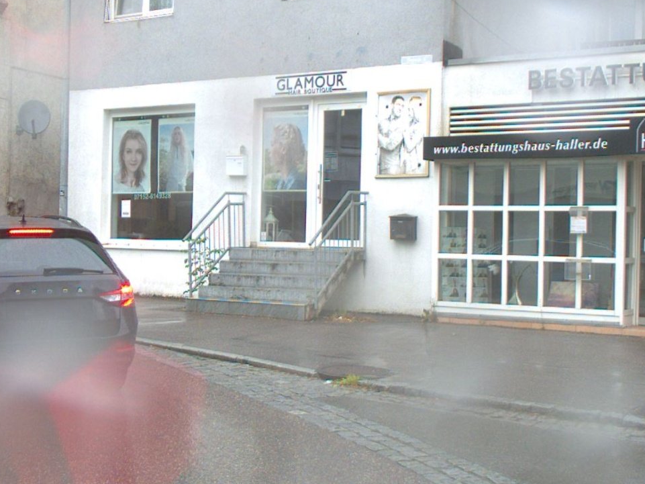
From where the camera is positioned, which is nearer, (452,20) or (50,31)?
(452,20)

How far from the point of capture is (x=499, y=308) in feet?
50.9

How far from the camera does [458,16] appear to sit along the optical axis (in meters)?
16.7

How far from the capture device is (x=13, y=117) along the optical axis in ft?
73.3

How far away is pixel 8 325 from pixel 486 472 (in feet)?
12.2

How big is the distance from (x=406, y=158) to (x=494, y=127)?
1424 millimetres

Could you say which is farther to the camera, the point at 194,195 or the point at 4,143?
the point at 4,143

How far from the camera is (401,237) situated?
1655 centimetres

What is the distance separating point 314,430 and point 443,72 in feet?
30.6

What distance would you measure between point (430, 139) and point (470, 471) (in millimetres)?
9672

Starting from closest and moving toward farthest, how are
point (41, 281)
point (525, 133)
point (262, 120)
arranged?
point (41, 281)
point (525, 133)
point (262, 120)

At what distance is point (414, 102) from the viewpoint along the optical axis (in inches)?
651

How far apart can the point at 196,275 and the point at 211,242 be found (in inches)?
24.6

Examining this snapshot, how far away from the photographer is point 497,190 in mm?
18341

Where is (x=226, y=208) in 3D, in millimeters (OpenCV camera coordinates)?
(-1606, -534, 18080)

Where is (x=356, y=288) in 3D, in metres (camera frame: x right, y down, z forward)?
(0.53, 0.70, 17.00)

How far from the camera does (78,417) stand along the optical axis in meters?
8.25

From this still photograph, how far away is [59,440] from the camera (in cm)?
801

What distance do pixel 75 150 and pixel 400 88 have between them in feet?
22.0

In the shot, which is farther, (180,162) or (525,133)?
(180,162)

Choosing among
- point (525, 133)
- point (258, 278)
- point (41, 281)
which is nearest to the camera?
point (41, 281)

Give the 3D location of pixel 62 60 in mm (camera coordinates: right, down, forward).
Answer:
(-5795, -3864, 23833)

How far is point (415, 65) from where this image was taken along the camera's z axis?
1651 centimetres
